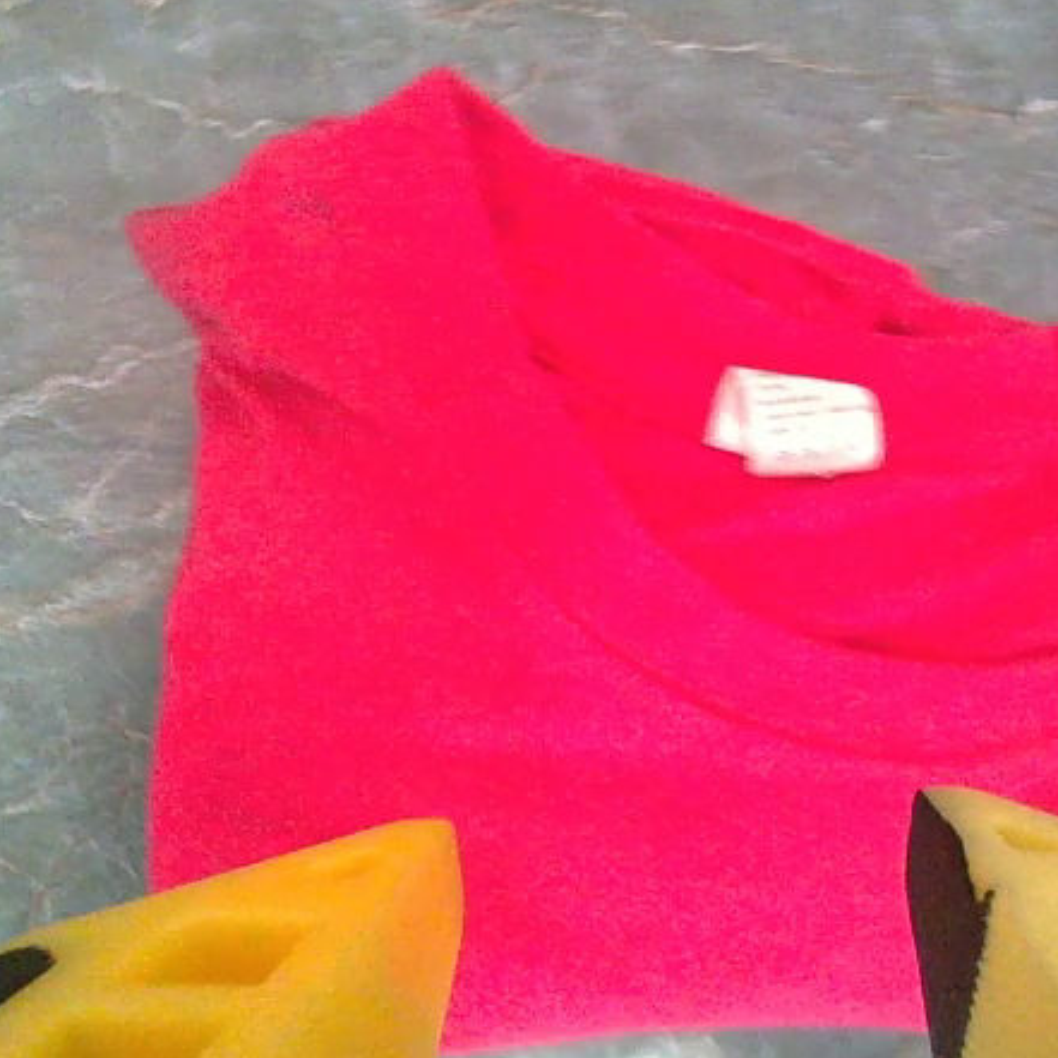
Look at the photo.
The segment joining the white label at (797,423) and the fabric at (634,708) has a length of 6.0 centimeters.
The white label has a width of 1.8 centimeters.
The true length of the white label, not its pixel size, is 3.4 centimeters.
